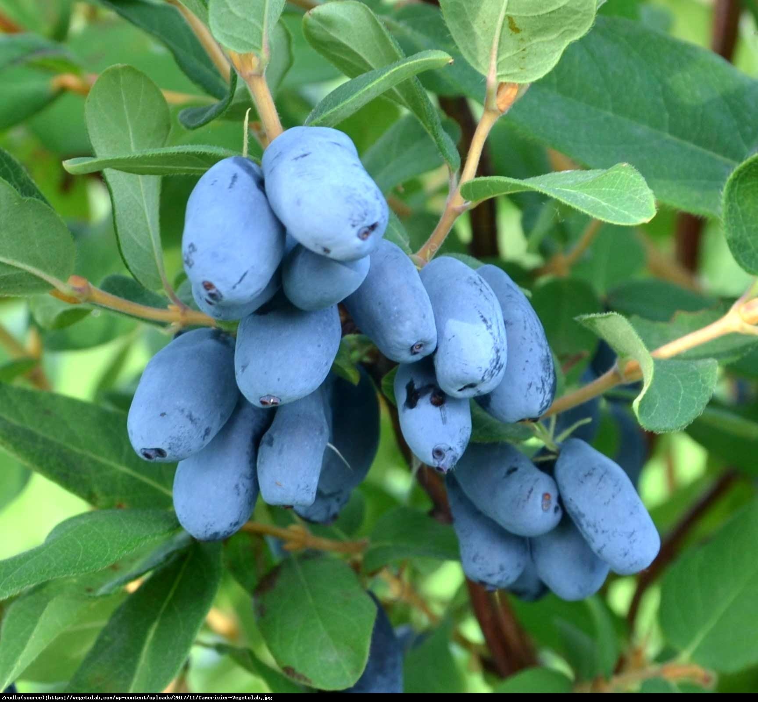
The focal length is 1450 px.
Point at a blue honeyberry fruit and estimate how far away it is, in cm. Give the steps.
Position in the image: (230, 235)
Endpoints: (227, 318), (234, 156)
Size in pixels = √((234 − 227)² + (318 − 156)²) = 162 px
Actual size ≈ 1.8 cm
Distance = focal length × actual size ÷ size in pixels = 1450 × 1.8 ÷ 162 = 16.1 cm
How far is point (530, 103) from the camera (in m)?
0.23
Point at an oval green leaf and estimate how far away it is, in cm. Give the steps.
Position in the image: (581, 192)
Endpoints: (464, 183), (653, 198)
Size in pixels = √((653 − 464)² + (198 − 183)²) = 190 px
Actual size ≈ 2.4 cm
Distance = focal length × actual size ÷ size in pixels = 1450 × 2.4 ÷ 190 = 18.3 cm
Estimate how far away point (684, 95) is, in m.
0.24
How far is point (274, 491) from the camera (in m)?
0.18
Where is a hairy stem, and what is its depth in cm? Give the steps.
Position in the image: (480, 136)
Endpoints: (422, 263), (507, 83)
Size in pixels = √((507 − 422)² + (263 − 83)²) = 199 px
Actual size ≈ 2.7 cm
Distance = focal length × actual size ÷ size in pixels = 1450 × 2.7 ÷ 199 = 19.7 cm
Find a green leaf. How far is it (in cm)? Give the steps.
Position in the image: (123, 135)
Endpoints: (119, 66), (145, 286)
Size in pixels = √((145 − 119)² + (286 − 66)²) = 222 px
Actual size ≈ 3.1 cm
Distance = focal length × actual size ÷ size in pixels = 1450 × 3.1 ÷ 222 = 20.2 cm
